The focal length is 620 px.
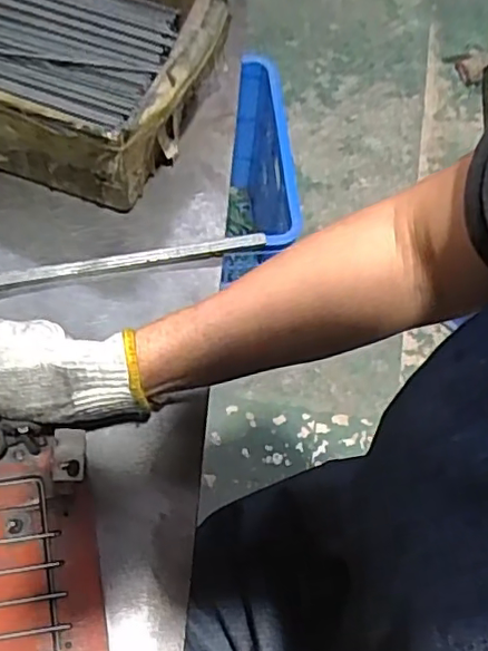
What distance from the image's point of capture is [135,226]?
1.733ft

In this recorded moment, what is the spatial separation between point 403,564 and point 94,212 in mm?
381

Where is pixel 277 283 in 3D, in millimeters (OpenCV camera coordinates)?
(20, -20, 400)

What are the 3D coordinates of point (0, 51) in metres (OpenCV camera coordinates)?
(-0.190, -0.198, 0.557)

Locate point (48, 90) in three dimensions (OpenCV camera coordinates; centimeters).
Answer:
(-15.1, -16.7, 54.3)

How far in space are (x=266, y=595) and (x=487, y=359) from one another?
0.286 m

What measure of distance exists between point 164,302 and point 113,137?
0.111 m

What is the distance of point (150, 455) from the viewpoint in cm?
43.0

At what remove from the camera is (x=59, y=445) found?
392 mm

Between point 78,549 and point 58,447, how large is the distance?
6.7cm

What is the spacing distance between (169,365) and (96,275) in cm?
13.5

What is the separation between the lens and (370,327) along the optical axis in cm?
41.7

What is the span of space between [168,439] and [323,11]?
5.266 ft

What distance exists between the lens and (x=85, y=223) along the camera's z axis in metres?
0.526

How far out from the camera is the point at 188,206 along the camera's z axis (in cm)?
54.6

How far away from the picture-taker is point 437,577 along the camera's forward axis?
235 mm

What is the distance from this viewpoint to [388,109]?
66.17 inches

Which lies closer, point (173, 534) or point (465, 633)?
point (465, 633)

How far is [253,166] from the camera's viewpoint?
4.648 feet
